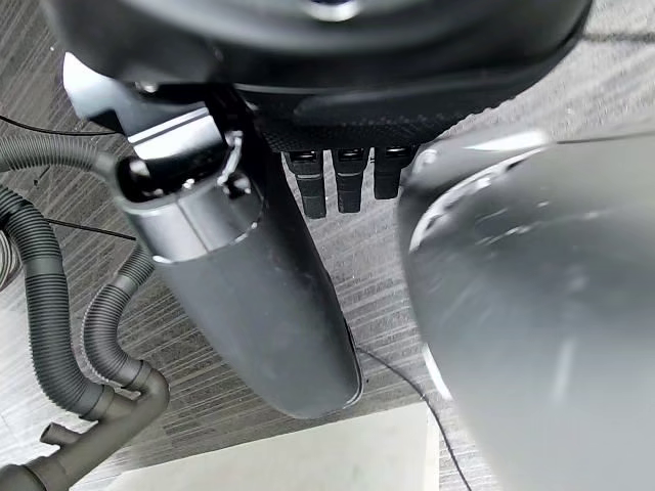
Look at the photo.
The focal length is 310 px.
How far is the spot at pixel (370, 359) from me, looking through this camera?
approximately 70.6 cm
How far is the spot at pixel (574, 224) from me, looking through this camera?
approximately 8.5 cm
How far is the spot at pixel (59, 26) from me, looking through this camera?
approximately 3.8 cm
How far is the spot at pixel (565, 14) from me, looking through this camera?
approximately 4.5 cm
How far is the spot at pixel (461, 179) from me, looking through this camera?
approximately 14.0 cm
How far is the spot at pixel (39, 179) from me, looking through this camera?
approximately 101.5 cm
